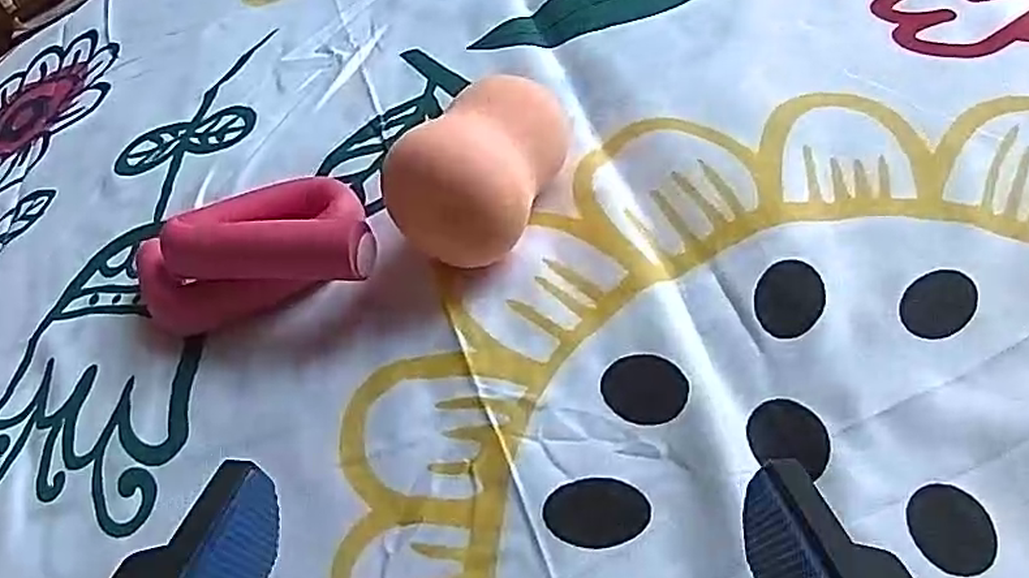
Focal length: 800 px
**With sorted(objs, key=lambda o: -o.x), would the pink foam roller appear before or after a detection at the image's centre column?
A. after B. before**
A.

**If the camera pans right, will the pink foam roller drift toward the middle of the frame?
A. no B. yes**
A.

